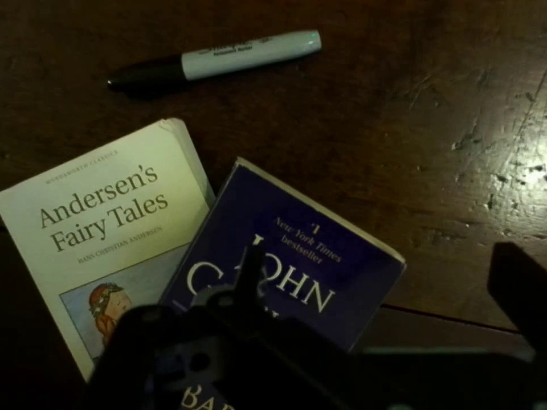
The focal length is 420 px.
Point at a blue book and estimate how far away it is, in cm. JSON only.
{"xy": [334, 268], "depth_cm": 22.5}
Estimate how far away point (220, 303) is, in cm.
11.4
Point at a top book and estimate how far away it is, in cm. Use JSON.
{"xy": [103, 217], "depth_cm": 26.4}
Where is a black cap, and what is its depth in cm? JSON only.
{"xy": [156, 76], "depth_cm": 26.5}
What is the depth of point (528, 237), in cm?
26.6
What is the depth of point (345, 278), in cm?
22.5
